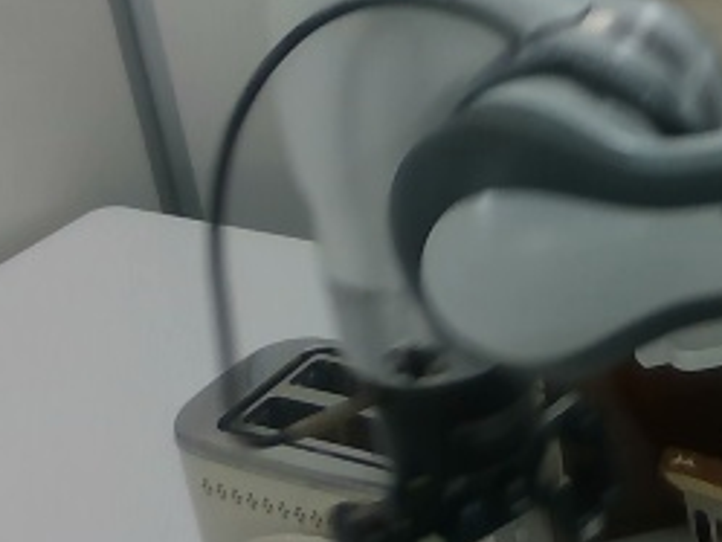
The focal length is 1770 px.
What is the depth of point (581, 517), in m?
0.86
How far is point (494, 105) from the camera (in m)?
0.61
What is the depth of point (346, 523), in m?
0.79
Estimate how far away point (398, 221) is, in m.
0.61
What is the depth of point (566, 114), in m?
0.60
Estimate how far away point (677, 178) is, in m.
0.57
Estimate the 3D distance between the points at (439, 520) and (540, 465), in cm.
5.8
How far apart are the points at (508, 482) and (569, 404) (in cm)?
5.2
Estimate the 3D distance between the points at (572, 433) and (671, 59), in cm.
23.8
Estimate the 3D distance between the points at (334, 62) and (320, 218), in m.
0.08
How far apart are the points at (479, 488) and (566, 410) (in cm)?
5.9
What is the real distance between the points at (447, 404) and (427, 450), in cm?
2.8
